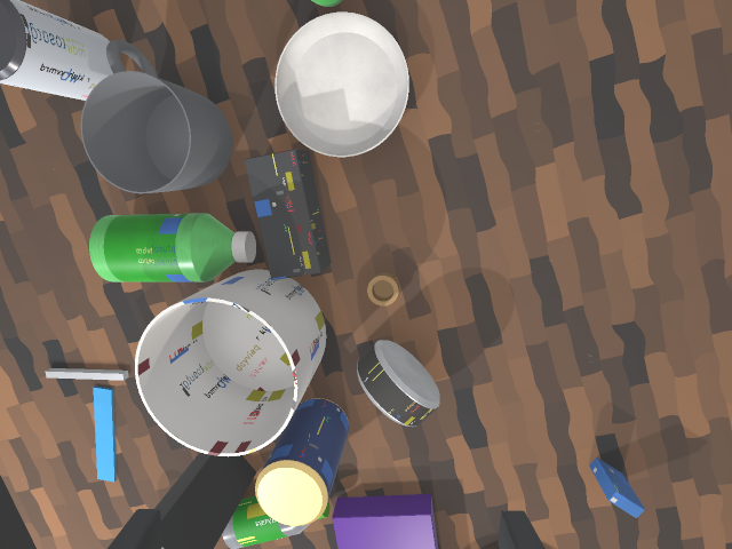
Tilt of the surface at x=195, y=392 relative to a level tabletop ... 89°
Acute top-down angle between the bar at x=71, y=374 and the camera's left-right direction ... 2°
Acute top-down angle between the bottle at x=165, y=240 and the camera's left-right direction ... 2°
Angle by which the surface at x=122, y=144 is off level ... 88°
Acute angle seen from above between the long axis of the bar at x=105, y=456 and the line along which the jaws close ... 85°
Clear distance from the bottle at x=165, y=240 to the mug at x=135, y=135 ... 23 mm
